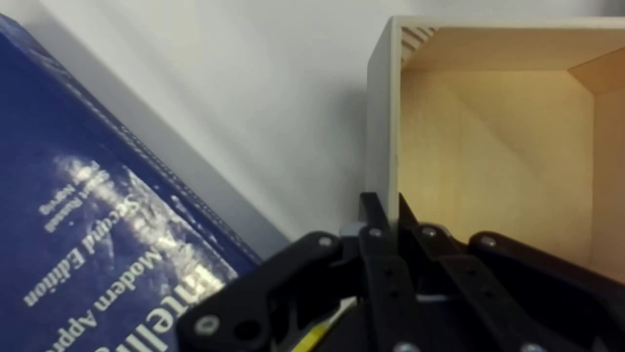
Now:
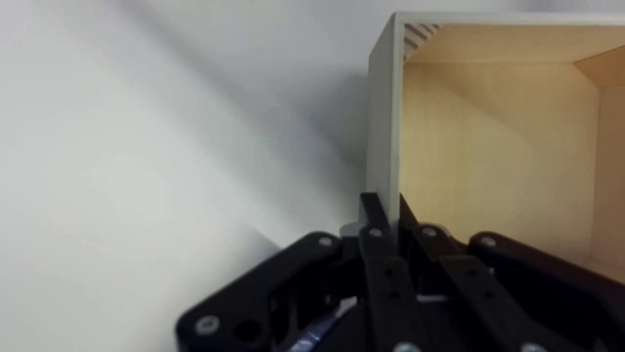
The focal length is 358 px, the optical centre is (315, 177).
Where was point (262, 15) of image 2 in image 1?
out of view
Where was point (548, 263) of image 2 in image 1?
on the gripper
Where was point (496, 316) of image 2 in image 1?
on the gripper
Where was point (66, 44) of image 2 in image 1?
out of view
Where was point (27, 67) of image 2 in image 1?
out of view
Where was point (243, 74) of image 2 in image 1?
out of view
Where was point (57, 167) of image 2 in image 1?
out of view
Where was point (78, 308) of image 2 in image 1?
out of view
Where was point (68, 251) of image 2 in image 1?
out of view
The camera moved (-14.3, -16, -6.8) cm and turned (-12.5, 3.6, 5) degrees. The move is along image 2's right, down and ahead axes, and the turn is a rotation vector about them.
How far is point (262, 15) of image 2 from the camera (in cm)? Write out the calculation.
Match in image 1: out of view, so can't triangulate
Depth ≈ 20.2 cm
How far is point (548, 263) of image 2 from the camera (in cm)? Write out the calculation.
Match in image 1: it moves with the camera, so can't triangulate
Depth ≈ 10.8 cm
